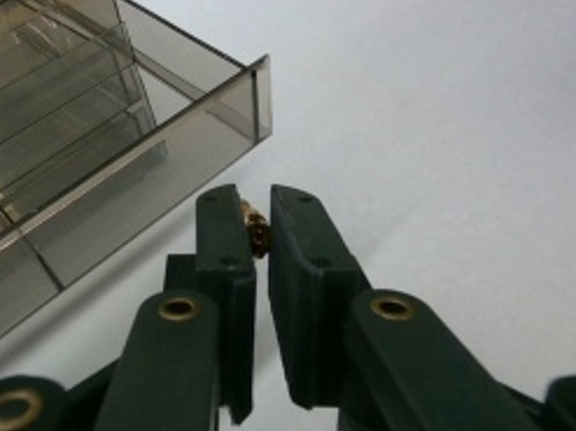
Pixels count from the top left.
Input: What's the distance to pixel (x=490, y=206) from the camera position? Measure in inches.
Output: 8.8 inches
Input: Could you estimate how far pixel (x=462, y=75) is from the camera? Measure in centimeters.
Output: 28.1 centimeters
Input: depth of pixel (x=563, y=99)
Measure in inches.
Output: 10.4 inches
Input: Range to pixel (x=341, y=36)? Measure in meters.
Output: 0.314 meters
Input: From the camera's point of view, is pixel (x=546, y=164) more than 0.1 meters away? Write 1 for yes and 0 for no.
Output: 1
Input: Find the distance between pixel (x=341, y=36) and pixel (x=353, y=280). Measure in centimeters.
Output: 26.6 centimeters
